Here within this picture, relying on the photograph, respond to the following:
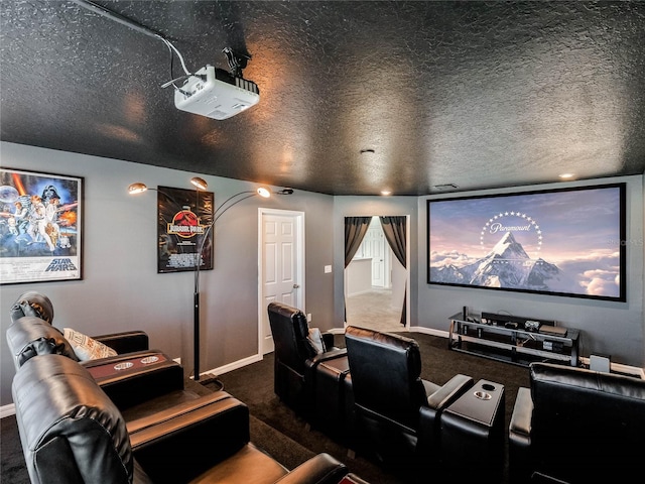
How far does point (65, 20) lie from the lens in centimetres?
117

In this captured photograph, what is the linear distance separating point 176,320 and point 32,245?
153cm

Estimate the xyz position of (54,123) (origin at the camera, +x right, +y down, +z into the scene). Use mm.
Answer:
(-1861, -823, 2238)

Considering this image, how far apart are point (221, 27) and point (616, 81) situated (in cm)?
191

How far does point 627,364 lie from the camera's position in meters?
4.04

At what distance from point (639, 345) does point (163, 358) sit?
5.37 m

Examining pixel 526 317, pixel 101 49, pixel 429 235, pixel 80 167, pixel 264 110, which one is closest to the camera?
pixel 101 49

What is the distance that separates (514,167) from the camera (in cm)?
356

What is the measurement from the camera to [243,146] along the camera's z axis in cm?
280

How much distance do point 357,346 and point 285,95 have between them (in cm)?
167

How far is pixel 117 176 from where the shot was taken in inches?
128

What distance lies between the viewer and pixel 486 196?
501cm

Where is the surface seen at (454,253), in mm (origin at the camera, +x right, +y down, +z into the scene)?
(2196, 194, 5375)

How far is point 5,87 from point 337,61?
174 centimetres

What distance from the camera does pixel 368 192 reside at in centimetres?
543

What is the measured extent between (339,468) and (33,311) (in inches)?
81.5

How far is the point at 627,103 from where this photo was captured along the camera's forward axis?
6.17 feet

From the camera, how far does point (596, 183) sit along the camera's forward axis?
4188mm

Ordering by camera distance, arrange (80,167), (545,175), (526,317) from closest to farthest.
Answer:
(80,167) → (545,175) → (526,317)

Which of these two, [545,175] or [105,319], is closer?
[105,319]

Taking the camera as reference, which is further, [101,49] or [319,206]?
[319,206]

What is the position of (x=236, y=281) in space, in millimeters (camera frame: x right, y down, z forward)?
(-1153, 533, 4309)
